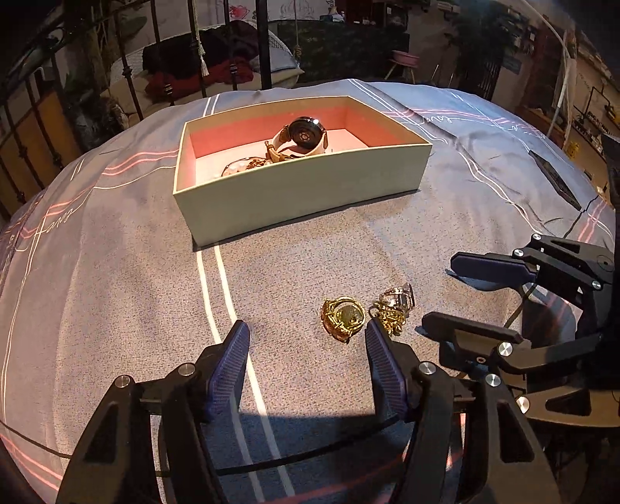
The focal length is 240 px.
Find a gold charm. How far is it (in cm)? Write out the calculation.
Pixel: (343, 315)
Edges: (324, 302), (359, 330)
Apparent size = sqrt((359 - 324)^2 + (330 - 302)^2) = 45 px
Actual size: about 2.4 cm
Depth = focal length * actual size / apparent size = 240 * 2.4 / 45 = 12.8 cm
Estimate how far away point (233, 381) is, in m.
0.086
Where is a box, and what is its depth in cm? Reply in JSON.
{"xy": [373, 158], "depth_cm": 15.3}
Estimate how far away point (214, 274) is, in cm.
14.2
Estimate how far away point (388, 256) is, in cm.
14.8
